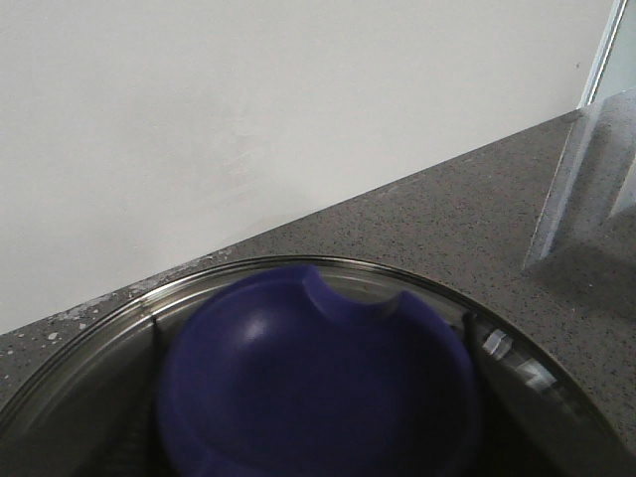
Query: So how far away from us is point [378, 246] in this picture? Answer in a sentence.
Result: It's roughly 0.439m from the lens.
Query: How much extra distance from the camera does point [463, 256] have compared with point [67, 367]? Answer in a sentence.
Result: It's 0.283m deeper.
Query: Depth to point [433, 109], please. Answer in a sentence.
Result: Its depth is about 0.508m.
